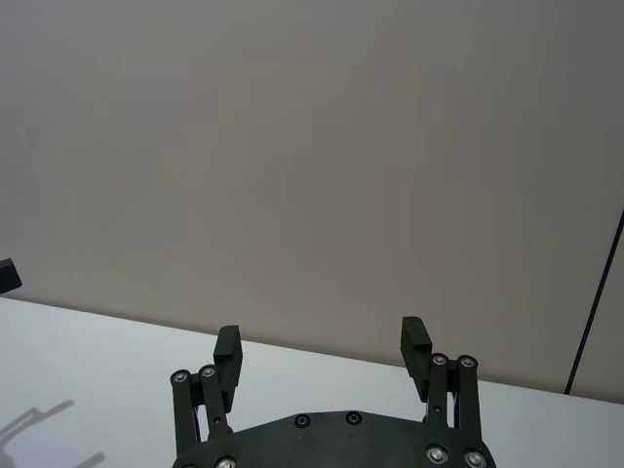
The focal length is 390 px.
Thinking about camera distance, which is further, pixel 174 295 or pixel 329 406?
pixel 174 295

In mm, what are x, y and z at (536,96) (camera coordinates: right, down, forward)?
(187, -114, 313)

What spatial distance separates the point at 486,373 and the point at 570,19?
346 mm

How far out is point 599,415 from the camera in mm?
377

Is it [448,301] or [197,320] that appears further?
[197,320]

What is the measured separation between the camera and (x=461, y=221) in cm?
36.5

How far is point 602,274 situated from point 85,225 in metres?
0.57

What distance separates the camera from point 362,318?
17.09 inches

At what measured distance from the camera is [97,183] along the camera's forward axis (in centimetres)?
45.0

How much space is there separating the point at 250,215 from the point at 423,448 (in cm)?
34.6

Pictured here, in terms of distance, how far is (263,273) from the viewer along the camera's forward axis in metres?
0.44

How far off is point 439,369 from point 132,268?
443 millimetres

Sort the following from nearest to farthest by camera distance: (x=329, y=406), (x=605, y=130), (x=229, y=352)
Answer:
(x=229, y=352) → (x=605, y=130) → (x=329, y=406)

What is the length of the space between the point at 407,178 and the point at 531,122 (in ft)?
0.37

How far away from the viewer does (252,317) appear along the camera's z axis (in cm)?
47.2

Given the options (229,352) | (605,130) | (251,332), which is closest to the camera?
(229,352)

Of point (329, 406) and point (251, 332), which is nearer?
point (329, 406)

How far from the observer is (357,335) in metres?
0.45

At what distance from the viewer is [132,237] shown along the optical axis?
1.536ft

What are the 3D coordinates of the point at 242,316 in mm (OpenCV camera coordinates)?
(-84, 101, 475)

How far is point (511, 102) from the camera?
1.047ft

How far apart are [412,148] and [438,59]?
0.08 metres

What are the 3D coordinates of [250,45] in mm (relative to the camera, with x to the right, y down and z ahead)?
(-55, -174, 350)
